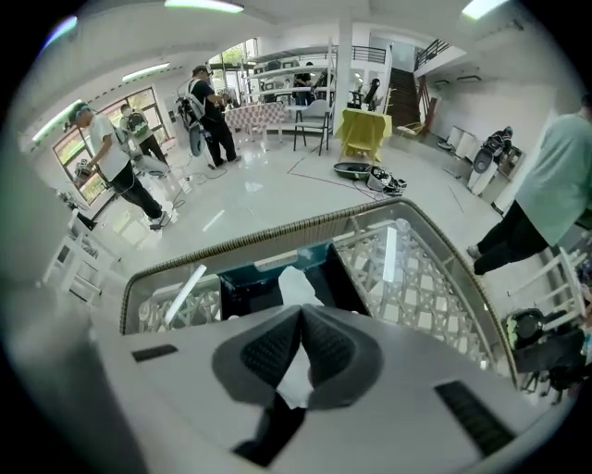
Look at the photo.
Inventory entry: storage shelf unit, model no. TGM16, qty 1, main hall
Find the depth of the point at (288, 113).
2.50 metres
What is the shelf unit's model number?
It's TGM16.
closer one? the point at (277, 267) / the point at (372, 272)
the point at (277, 267)
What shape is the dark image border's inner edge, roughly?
Round
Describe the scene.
A gripper holds something white above a glass-topped table with a woven rim and a dark teal bin. Beyond it is a bright room with a glossy pale floor, where several people are standing, some wearing backpack-like gear. There are also shelves, a table with a checked cloth, chairs and a staircase in the background.
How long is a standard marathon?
A standard marathon is about 42.2 kilometres long.
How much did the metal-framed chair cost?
Unknown
